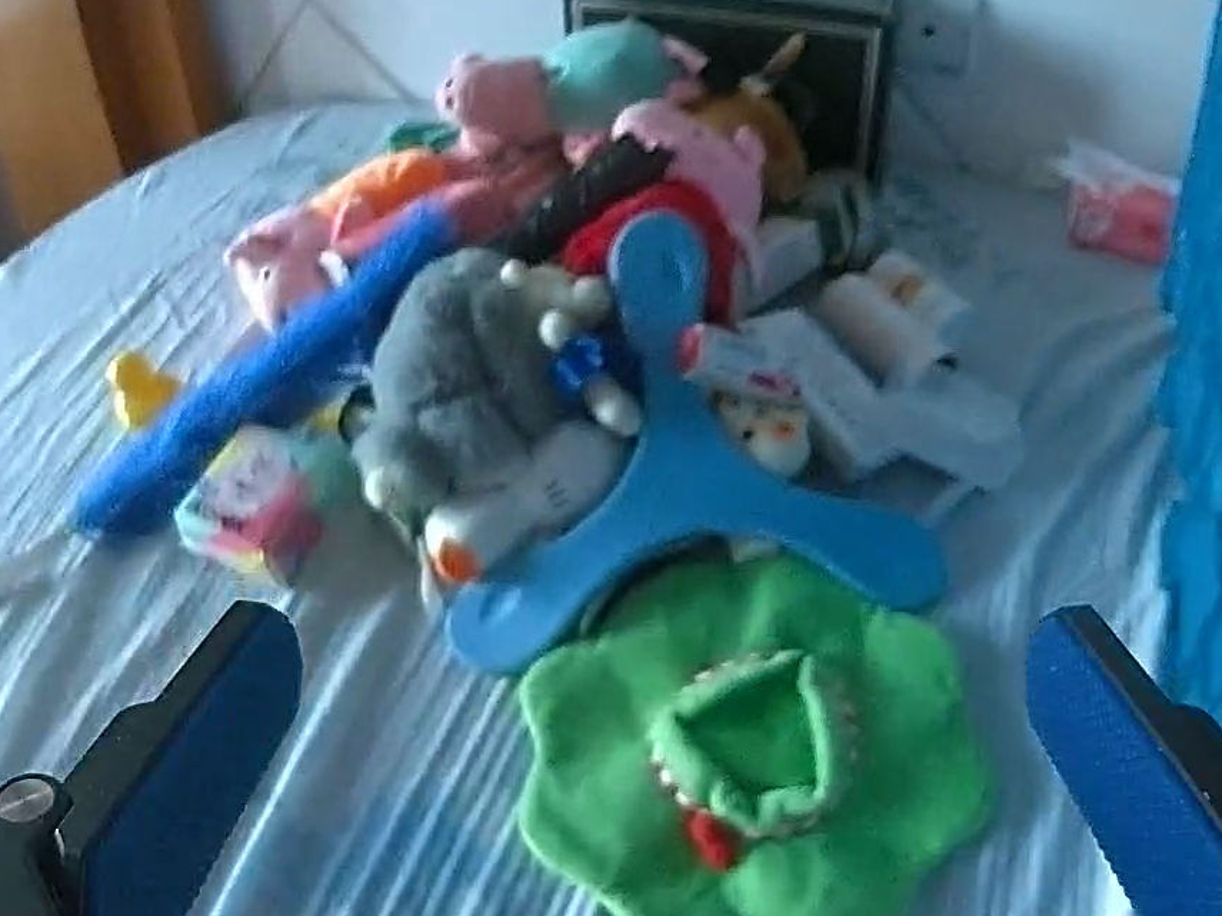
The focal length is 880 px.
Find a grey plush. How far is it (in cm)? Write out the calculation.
Location: (463, 379)
Endpoints: (372, 419), (540, 336)
Apparent size = sqrt((540 - 372)**2 + (419 - 336)**2) = 187 px
Physical size ~ 9.0 cm
Depth = focal length * physical size / apparent size = 880 * 9.0 / 187 = 42.4 cm
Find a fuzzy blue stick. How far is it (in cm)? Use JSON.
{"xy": [153, 483], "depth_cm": 42.5}
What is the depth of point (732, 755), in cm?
33.7
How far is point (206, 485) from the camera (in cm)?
41.4
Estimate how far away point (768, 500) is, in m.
0.412
